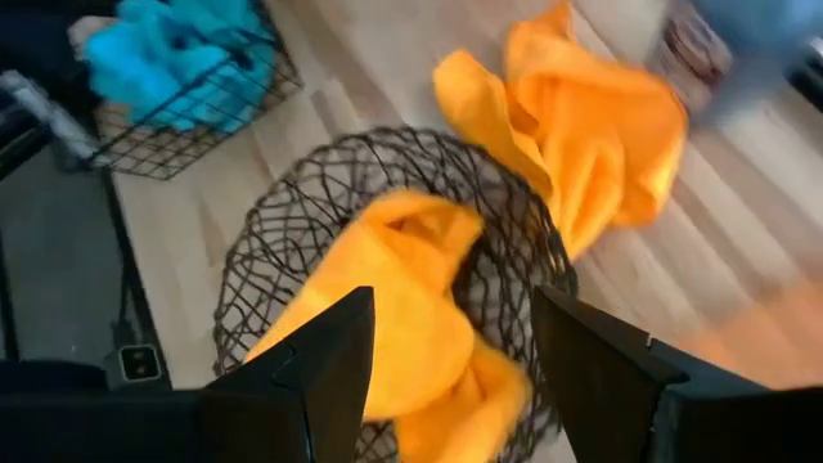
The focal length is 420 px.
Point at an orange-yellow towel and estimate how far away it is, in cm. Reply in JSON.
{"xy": [579, 124], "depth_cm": 40.2}
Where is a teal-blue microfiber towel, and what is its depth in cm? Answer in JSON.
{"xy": [193, 53], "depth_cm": 50.4}
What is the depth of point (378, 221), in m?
0.407
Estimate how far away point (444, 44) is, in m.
0.505
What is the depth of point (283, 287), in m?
0.486
